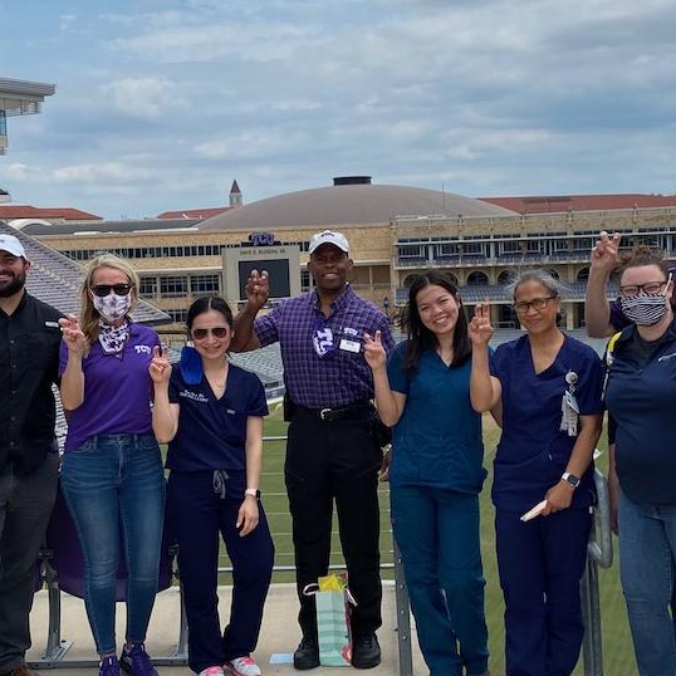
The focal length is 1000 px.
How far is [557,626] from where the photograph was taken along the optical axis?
392cm

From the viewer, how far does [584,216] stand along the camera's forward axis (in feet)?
183

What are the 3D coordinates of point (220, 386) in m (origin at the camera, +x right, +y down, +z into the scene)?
(-0.51, 0.21, 4.29)

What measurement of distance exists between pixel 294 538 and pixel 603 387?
5.11 feet

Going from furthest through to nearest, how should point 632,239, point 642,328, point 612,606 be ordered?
point 632,239
point 612,606
point 642,328

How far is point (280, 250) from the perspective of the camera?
3820 cm

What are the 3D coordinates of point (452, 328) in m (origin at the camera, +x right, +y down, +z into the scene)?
(0.47, -0.04, 4.13)

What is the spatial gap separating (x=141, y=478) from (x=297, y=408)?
0.74m

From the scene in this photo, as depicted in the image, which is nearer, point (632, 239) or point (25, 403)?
point (25, 403)

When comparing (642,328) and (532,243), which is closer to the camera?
(642,328)

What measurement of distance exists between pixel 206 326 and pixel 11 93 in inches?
1764

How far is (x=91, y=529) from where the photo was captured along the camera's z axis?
4.15 m

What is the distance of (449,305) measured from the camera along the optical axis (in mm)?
4103

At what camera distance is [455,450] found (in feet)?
13.2

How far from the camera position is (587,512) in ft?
12.9

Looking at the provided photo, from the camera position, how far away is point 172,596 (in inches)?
216

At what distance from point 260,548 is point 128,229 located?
3017 inches

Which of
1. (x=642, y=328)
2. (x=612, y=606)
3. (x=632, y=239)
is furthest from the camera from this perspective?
(x=632, y=239)

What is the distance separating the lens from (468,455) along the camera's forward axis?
4.04 m

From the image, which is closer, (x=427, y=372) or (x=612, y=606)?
(x=427, y=372)

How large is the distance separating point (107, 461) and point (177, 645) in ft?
3.78

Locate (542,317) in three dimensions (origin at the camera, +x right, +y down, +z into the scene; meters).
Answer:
(0.80, -0.08, 3.92)

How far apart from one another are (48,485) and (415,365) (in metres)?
1.68
